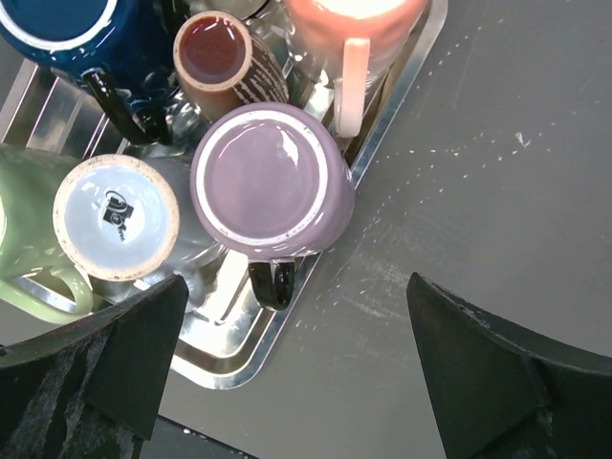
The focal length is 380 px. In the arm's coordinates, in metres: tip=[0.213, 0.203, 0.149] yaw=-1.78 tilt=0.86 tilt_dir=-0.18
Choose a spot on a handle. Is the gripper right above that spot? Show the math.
Handle: pixel (349, 88)
Spot straight below the gripper: (305, 257)
Offset right in the picture ~ 0.027 m
Offset up in the picture ~ 0.104 m
Picture right, in the arm's axes = (cos(yaw), sin(yaw)) = (cos(-1.78), sin(-1.78)) = (-0.208, -0.978)
Picture up, in the arm's axes = (-sin(yaw), cos(yaw)) = (0.978, -0.208)
Move = offset right * picture right + offset up * picture up = 0.027 * (-0.208, -0.978) + 0.104 * (0.978, -0.208) = (0.096, -0.048) m
Target = tip + move = (0.213, 0.203) + (0.096, -0.048) = (0.309, 0.155) m
Length of the move = sqrt(0.096**2 + (-0.048)**2) = 0.107 m
Lined up (within 0.02 m)? 0.107 >= 0.02, so no
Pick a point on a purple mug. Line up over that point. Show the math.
Purple mug: pixel (273, 190)
Spot straight below the gripper: (305, 257)
Offset right in the picture ~ -0.015 m
Offset up in the picture ~ 0.041 m
Picture right, in the arm's axes = (cos(yaw), sin(yaw)) = (cos(-1.78), sin(-1.78)) = (-0.208, -0.978)
Picture up, in the arm's axes = (-sin(yaw), cos(yaw)) = (0.978, -0.208)
Move = offset right * picture right + offset up * picture up = -0.015 * (-0.208, -0.978) + 0.041 * (0.978, -0.208) = (0.043, 0.006) m
Target = tip + move = (0.213, 0.203) + (0.043, 0.006) = (0.256, 0.209) m
Length of the move = sqrt(0.043**2 + 0.006**2) = 0.043 m
Lined up before moving (within 0.02 m)? 0.043 >= 0.02, so no
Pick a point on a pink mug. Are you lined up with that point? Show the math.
Pink mug: pixel (356, 37)
Spot straight below the gripper: (305, 257)
Offset right in the picture ~ 0.028 m
Offset up in the picture ~ 0.123 m
Picture right, in the arm's axes = (cos(yaw), sin(yaw)) = (cos(-1.78), sin(-1.78)) = (-0.208, -0.978)
Picture up, in the arm's axes = (-sin(yaw), cos(yaw)) = (0.978, -0.208)
Move = offset right * picture right + offset up * picture up = 0.028 * (-0.208, -0.978) + 0.123 * (0.978, -0.208) = (0.114, -0.053) m
Target = tip + move = (0.213, 0.203) + (0.114, -0.053) = (0.327, 0.150) m
Length of the move = sqrt(0.114**2 + (-0.053)**2) = 0.126 m
Lined up (within 0.02 m)? 0.126 >= 0.02, so no
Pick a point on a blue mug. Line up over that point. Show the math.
Blue mug: pixel (109, 47)
Spot straight below the gripper: (305, 257)
Offset right in the picture ~ -0.105 m
Offset up in the picture ~ 0.120 m
Picture right, in the arm's axes = (cos(yaw), sin(yaw)) = (cos(-1.78), sin(-1.78)) = (-0.208, -0.978)
Picture up, in the arm's axes = (-sin(yaw), cos(yaw)) = (0.978, -0.208)
Move = offset right * picture right + offset up * picture up = -0.105 * (-0.208, -0.978) + 0.120 * (0.978, -0.208) = (0.139, 0.078) m
Target = tip + move = (0.213, 0.203) + (0.139, 0.078) = (0.352, 0.281) m
Length of the move = sqrt(0.139**2 + 0.078**2) = 0.159 m
Lined up before moving (within 0.02 m)? 0.159 >= 0.02, so no
